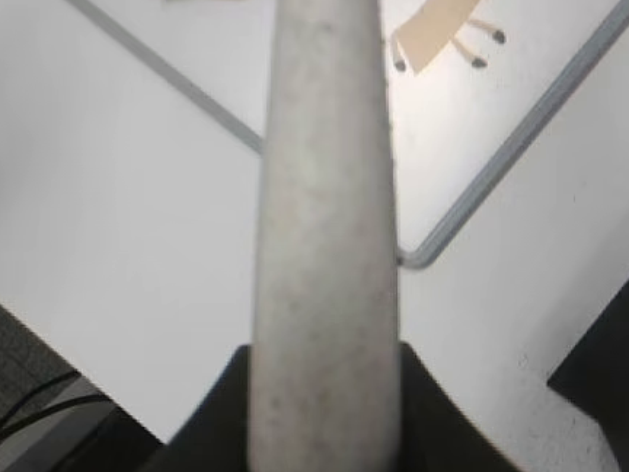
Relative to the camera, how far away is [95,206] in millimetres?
422

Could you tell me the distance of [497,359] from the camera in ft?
1.179

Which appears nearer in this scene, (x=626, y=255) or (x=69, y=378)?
(x=626, y=255)

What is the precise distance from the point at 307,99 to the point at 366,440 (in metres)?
0.039

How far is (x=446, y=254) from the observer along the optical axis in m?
0.366

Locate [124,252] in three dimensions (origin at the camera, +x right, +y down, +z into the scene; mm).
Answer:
(-110, 10, 417)

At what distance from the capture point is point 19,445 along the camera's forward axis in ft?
2.662

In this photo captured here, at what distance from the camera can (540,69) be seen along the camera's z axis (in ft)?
1.134

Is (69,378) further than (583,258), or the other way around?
(69,378)

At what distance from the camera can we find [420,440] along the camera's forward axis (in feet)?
0.282

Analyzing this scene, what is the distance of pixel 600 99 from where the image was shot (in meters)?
0.344

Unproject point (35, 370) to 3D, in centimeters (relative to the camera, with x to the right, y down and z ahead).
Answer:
(-49.3, 23.9, 128.1)

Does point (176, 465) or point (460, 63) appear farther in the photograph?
point (460, 63)

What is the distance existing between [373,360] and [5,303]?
412 millimetres

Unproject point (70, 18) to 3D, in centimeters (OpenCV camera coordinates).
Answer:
(-14.1, -12.6, 42.2)

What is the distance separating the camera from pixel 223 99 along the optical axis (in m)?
0.393

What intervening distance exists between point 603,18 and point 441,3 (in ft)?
0.252

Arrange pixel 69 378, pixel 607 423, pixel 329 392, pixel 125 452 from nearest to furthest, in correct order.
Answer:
pixel 329 392, pixel 607 423, pixel 125 452, pixel 69 378

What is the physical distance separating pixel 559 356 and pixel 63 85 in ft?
1.032

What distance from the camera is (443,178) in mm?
359

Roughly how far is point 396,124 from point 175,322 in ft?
0.548

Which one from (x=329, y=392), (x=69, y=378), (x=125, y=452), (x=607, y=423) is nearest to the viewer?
(x=329, y=392)
